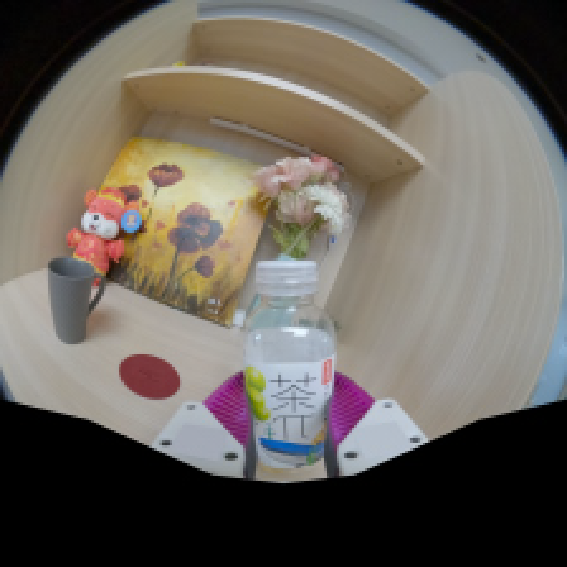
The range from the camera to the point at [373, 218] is 516 mm.
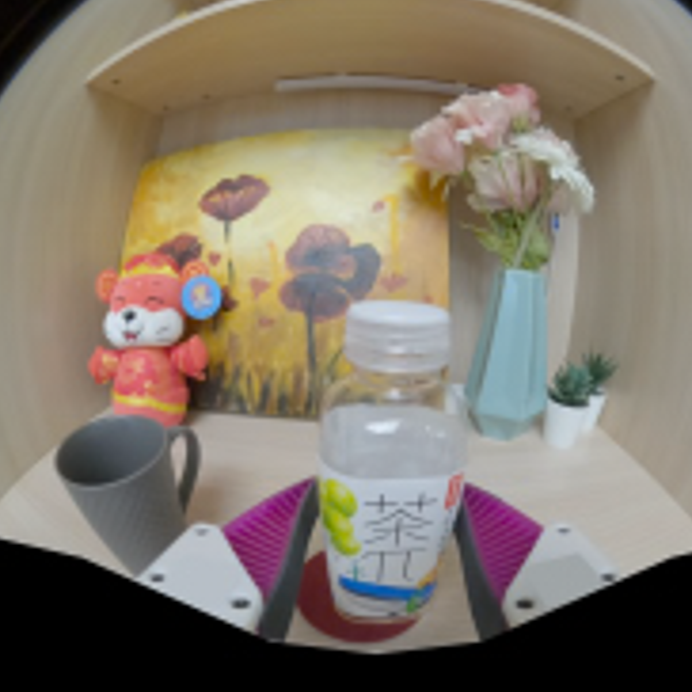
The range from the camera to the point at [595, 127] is 313 mm.
